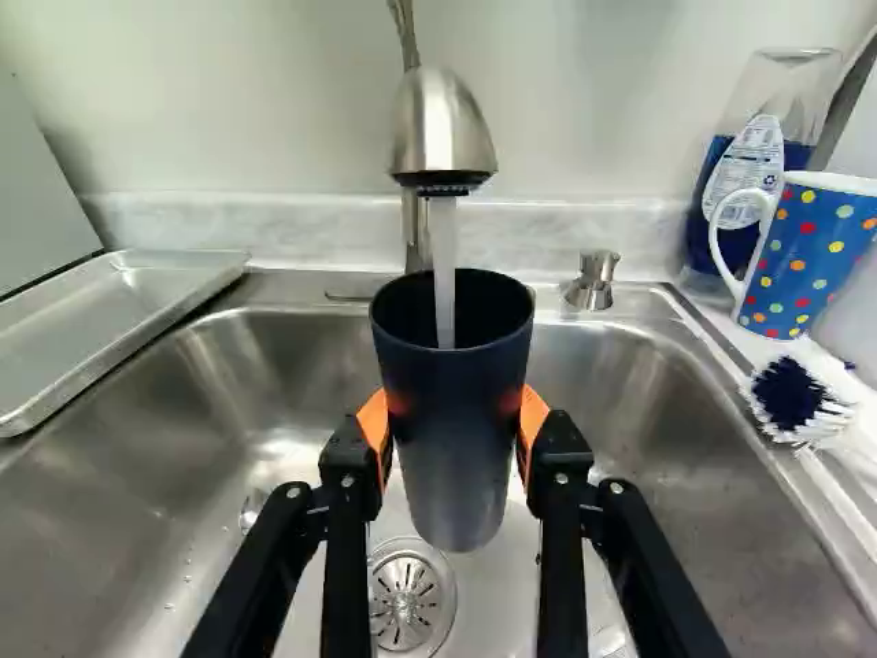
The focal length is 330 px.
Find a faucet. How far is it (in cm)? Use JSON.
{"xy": [443, 156], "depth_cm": 13.2}
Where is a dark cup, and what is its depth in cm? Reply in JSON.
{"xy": [452, 398], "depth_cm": 12.9}
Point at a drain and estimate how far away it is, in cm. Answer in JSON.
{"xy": [413, 588], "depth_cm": 35.0}
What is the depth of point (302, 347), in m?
0.402
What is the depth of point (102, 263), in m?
0.450
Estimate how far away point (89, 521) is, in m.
0.262
